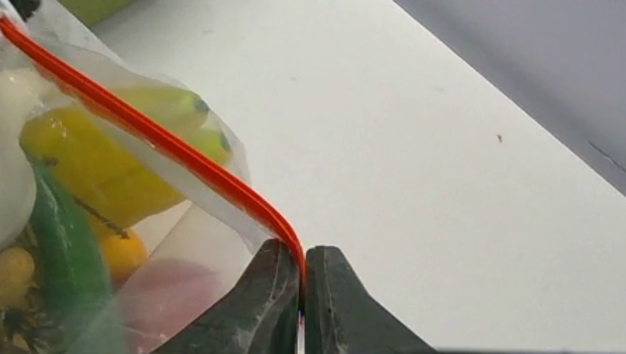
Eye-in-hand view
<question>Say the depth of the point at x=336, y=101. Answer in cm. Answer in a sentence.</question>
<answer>The z-distance from the camera to the point at x=336, y=101 is 61.0 cm.</answer>
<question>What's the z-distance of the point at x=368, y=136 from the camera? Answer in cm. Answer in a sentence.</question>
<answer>Relative to the camera, the point at x=368, y=136 sits at a depth of 58.9 cm.</answer>
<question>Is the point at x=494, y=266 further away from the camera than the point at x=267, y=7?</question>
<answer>no</answer>
